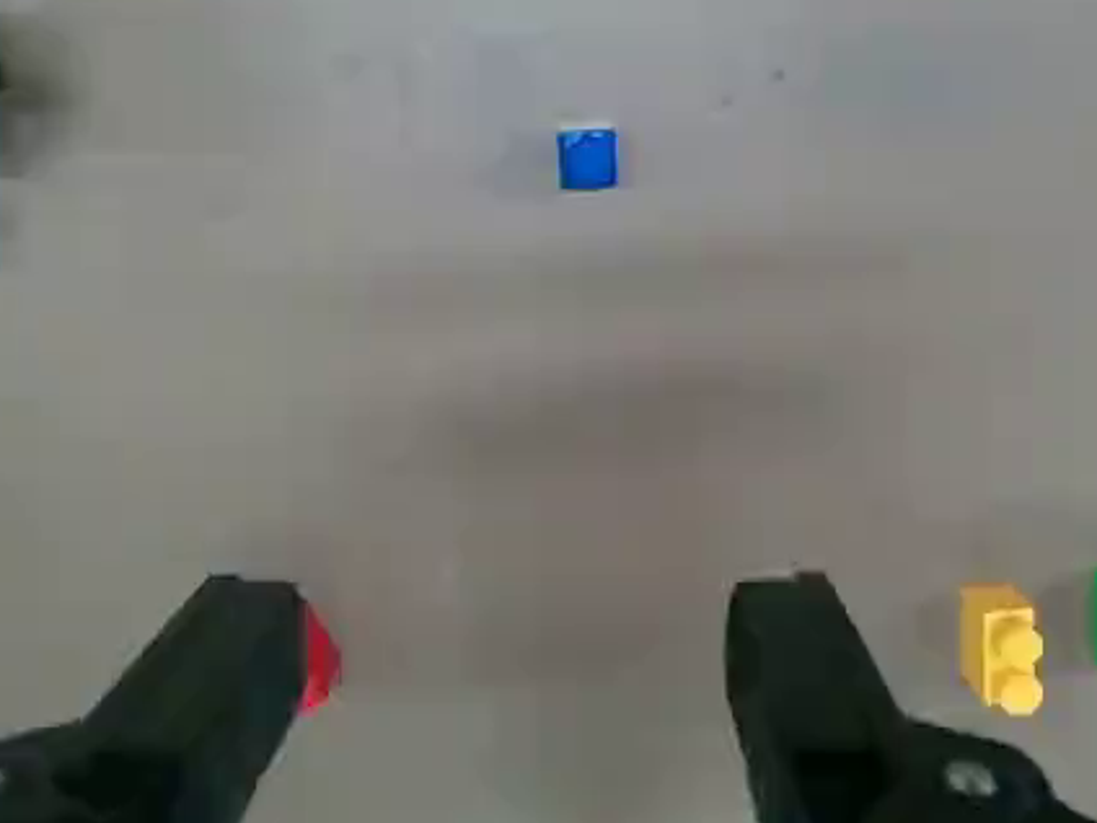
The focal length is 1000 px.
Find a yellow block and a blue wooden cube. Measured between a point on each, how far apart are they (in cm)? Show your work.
Yellow block: pixel (1002, 653), depth ≈ 59.5 cm
Blue wooden cube: pixel (588, 159), depth ≈ 53.2 cm
Difference across the image ≈ 38.0 cm
Depth difference = 59.5 - 53.2 = 6.3 cm
Straight-line distance = √(difference across the image² + depth difference²) = √(38.0² + 6.3²) = 38.5 cm
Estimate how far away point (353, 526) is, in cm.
61.3
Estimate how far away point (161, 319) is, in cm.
58.8
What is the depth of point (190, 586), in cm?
61.5
